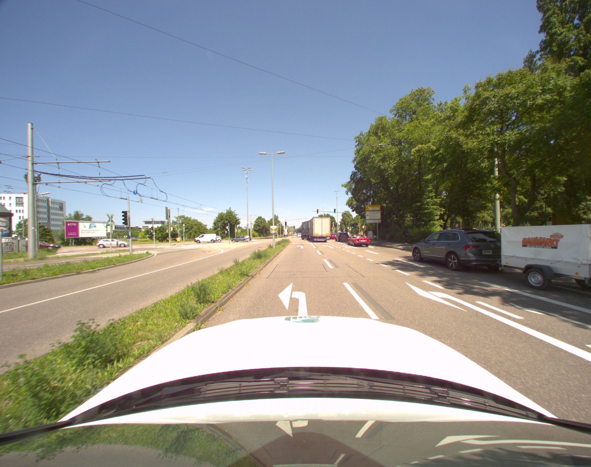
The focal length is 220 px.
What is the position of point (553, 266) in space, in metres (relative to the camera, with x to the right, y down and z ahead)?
(6.30, 0.85, 5.49)

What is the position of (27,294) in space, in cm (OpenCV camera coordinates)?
(-800, 181, 649)

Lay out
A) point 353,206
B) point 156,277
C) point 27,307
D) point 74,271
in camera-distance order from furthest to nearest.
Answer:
point 353,206
point 74,271
point 156,277
point 27,307

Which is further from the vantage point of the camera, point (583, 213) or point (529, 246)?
point (583, 213)

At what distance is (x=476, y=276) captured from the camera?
740cm

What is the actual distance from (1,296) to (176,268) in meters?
5.10

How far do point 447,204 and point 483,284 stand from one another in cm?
1392

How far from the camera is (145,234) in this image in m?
68.1

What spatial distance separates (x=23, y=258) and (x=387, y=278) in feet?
91.3

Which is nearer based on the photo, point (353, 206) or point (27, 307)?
point (27, 307)

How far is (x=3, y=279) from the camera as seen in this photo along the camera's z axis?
8.22 m

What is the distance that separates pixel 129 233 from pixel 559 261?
22.5m

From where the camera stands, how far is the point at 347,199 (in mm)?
38756

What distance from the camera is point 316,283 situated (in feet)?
21.8

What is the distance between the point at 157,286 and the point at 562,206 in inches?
1432

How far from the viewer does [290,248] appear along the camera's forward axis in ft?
70.6

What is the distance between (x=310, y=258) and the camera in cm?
1311

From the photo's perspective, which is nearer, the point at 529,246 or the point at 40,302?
the point at 40,302

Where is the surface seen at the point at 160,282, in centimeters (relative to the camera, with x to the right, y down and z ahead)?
(-471, 168, 751)

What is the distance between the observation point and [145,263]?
43.8 ft

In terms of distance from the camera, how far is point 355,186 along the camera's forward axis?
3121cm

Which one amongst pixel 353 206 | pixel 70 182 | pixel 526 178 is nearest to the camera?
pixel 526 178

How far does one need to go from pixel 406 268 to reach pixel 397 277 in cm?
231
